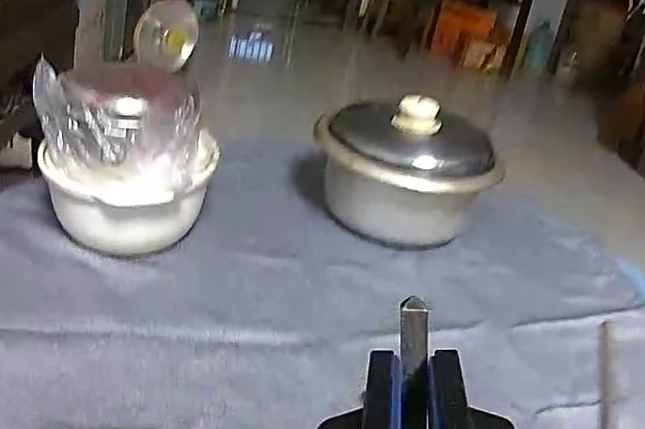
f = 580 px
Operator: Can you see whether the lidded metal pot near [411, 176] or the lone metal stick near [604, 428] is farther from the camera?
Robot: The lidded metal pot is farther.
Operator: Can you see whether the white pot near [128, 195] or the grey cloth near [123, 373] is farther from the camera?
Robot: The white pot is farther.
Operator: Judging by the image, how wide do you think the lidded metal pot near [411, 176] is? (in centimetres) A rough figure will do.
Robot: Roughly 19 cm.
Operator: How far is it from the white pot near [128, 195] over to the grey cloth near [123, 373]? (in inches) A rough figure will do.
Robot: It's about 6 in.
